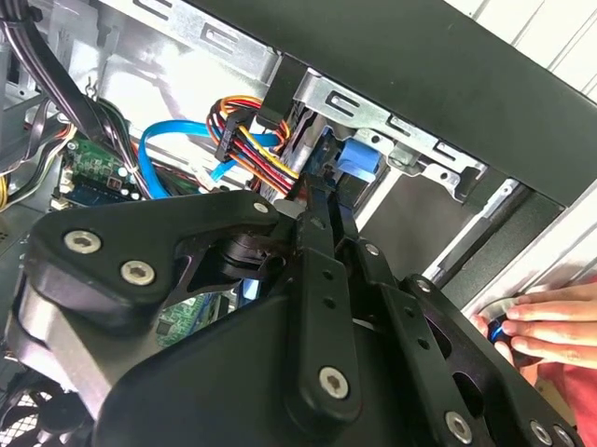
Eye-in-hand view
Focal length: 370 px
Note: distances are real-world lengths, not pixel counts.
distance from pixel x=396, y=18 to pixel x=72, y=177? Reply in plain English.
Answer: The direct distance between pixel x=396, y=18 and pixel x=72, y=177 works out to 11.6 in.
Depth to pixel x=237, y=82, please. Reply in plain English.
Answer: The camera depth at pixel x=237, y=82 is 11.4 in.
Guess how far pixel x=72, y=177 is from the lens. Reply in plain English.
Answer: The distance between the camera and pixel x=72, y=177 comes out to 12.2 in.
Distance of pixel x=396, y=18 from camera < 2 in? (yes/no)
Answer: no
